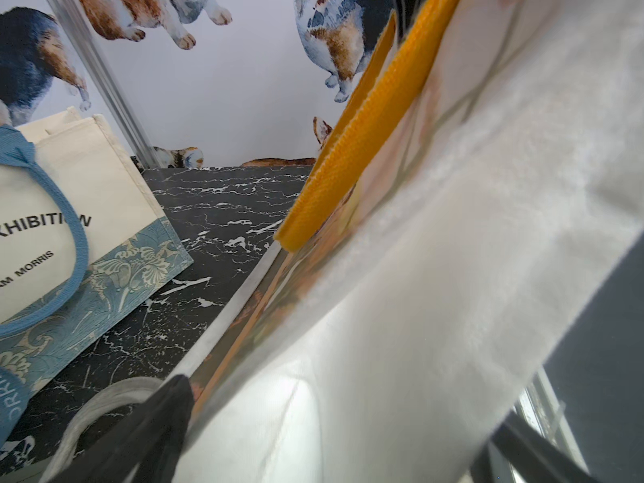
Q: In this image, is the canvas bag near column 7, row 225 less than 50 centimetres from the tips of the fingers? Answer yes or no.
A: yes
